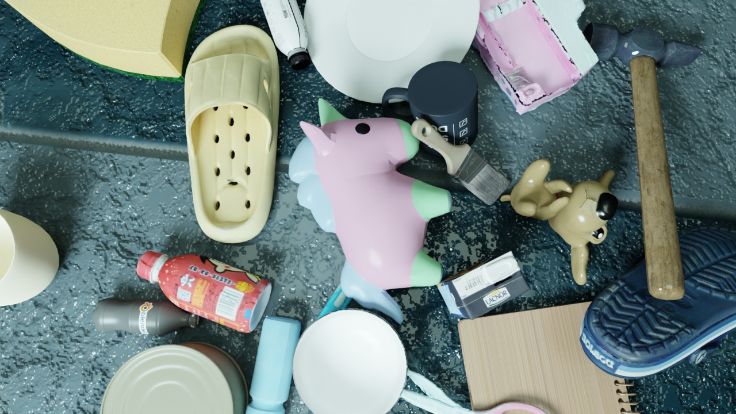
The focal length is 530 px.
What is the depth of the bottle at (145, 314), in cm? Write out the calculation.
Opposite edges: (92, 313), (198, 320)
Real span across the view: about 11.5 cm
Span in the image = sqrt((198 - 92)^2 + (320 - 313)^2) = 106 px
Depth = focal length * real span / span in the image = 530 * 11.5 / 106 = 57.5 cm
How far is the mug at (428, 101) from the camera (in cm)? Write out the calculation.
Opposite edges: (381, 103), (477, 103)
Real span across the view: about 10.5 cm
Span in the image = 477 - 381 = 96 px
Depth = focal length * real span / span in the image = 530 * 10.5 / 96 = 58.0 cm
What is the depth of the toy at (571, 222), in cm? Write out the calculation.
Opposite edges: (502, 196), (584, 284)
Real span across the view: about 12.7 cm
Span in the image = sqrt((584 - 502)^2 + (284 - 196)^2) = 120 px
Depth = focal length * real span / span in the image = 530 * 12.7 / 120 = 56.1 cm
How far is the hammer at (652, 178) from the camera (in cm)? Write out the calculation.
Opposite edges: (612, 26), (680, 299)
Real span across the view: about 29.1 cm
Span in the image = sqrt((680 - 612)^2 + (299 - 26)^2) = 281 px
Depth = focal length * real span / span in the image = 530 * 29.1 / 281 = 54.9 cm
